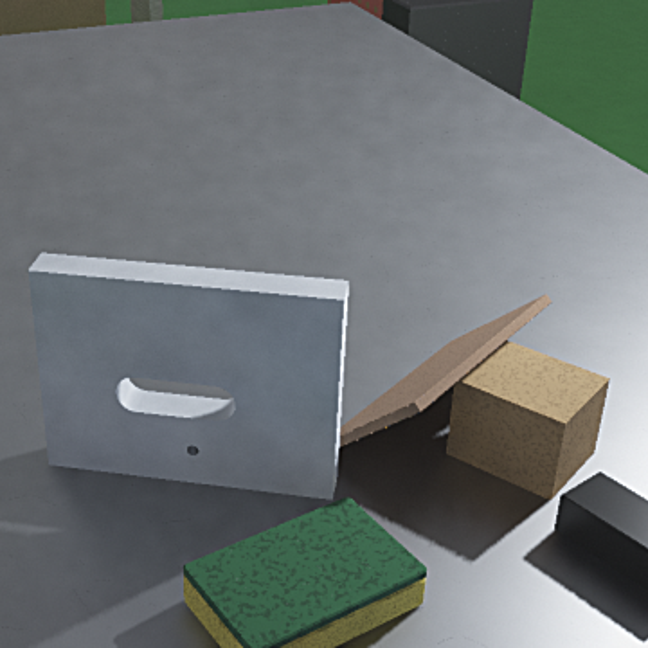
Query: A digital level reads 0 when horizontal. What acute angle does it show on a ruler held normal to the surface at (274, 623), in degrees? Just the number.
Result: 90
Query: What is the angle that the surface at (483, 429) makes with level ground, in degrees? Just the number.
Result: 90
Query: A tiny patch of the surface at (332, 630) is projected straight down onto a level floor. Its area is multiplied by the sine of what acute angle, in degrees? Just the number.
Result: 1
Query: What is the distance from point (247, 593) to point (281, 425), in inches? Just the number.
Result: 4.7
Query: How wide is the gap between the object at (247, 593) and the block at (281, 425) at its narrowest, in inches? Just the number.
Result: 1.1
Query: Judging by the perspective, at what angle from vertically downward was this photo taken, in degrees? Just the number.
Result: 60
